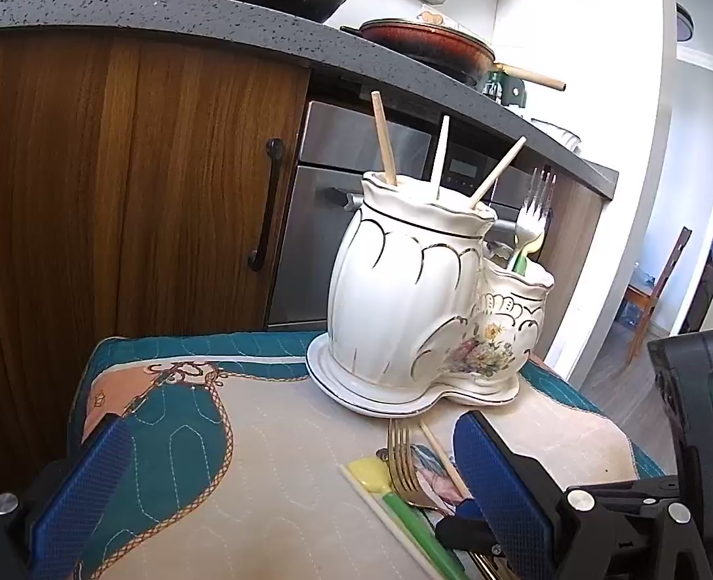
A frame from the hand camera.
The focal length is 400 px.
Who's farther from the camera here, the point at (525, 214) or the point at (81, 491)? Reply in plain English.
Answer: Comparing how far the point at (525, 214) and the point at (81, 491) are from the camera, the farther is the point at (525, 214).
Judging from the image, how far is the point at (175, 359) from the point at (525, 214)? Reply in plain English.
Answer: distance from the point at (175, 359) to the point at (525, 214) is roughly 29.8 cm
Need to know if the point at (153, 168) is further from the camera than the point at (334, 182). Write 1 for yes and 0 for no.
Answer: 0
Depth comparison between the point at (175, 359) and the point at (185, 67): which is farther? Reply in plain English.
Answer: Of the point at (175, 359) and the point at (185, 67), the camera is farther from the point at (185, 67).
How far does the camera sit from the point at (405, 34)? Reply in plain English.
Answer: Looking through the camera, the point at (405, 34) is about 72.0 cm away.
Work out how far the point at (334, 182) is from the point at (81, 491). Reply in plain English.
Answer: The Euclidean distance from the point at (334, 182) to the point at (81, 491) measures 45.1 cm.
